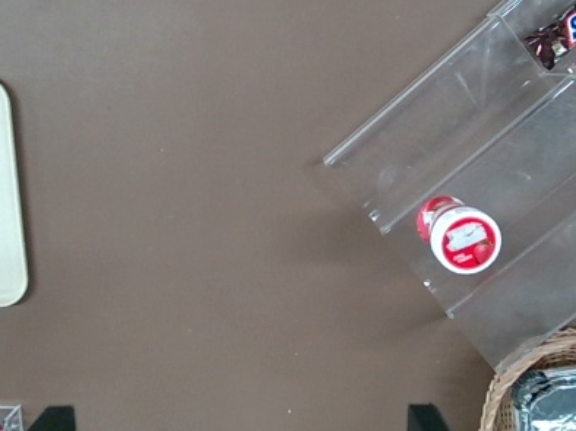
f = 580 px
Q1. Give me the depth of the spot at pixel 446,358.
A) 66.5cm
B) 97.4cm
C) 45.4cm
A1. A

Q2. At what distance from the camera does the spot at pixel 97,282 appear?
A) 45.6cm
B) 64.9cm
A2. B

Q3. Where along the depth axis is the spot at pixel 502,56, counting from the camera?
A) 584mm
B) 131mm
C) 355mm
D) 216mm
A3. A

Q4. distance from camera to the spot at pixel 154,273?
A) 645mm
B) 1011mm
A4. A

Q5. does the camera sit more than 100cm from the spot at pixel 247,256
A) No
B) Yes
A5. A

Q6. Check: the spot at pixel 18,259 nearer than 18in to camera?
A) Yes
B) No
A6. B

